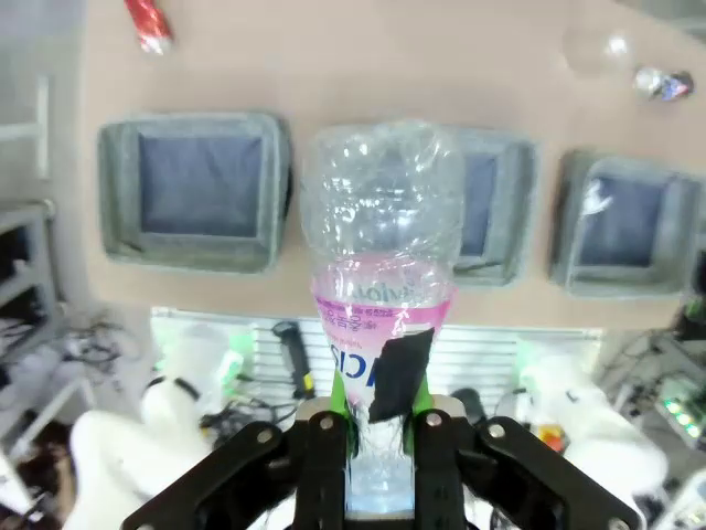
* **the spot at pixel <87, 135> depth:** 0.544 metres
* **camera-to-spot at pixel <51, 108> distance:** 1.296 metres
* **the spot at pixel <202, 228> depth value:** 0.602 metres
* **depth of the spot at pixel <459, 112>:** 0.545 metres
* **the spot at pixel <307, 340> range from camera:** 0.855 metres
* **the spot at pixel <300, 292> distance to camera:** 0.648 metres
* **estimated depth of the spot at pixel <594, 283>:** 0.604 metres
